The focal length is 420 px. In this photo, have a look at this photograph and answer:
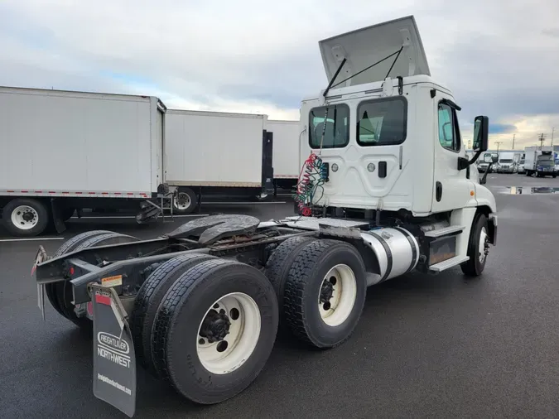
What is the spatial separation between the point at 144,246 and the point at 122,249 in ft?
0.71

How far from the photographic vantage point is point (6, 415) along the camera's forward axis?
2.90 m

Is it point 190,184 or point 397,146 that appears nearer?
point 397,146

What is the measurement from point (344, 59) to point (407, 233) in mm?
2696

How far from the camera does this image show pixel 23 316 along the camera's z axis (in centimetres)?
477

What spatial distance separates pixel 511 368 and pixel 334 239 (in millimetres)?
1982

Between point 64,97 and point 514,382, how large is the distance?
10903 millimetres

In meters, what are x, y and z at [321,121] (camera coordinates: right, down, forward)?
(0.61, -1.27, 6.04)

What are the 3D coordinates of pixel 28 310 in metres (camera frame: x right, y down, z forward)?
(-2.96, 1.20, 4.96)

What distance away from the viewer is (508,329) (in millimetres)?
4535

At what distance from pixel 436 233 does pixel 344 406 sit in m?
3.08

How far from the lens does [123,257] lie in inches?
159

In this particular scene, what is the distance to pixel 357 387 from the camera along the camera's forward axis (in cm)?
332

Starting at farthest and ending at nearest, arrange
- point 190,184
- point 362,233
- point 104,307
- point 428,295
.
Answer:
point 190,184 > point 428,295 > point 362,233 > point 104,307

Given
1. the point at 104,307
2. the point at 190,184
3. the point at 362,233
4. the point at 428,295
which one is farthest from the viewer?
the point at 190,184

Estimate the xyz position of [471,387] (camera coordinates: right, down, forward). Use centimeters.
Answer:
(152, 141, 332)

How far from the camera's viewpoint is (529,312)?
5082 mm

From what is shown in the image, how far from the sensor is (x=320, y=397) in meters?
3.17

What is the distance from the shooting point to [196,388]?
2.84m

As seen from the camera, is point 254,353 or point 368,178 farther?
point 368,178

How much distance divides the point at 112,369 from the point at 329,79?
5097 mm

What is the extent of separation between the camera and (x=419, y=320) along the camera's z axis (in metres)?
4.83

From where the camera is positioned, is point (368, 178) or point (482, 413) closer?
point (482, 413)
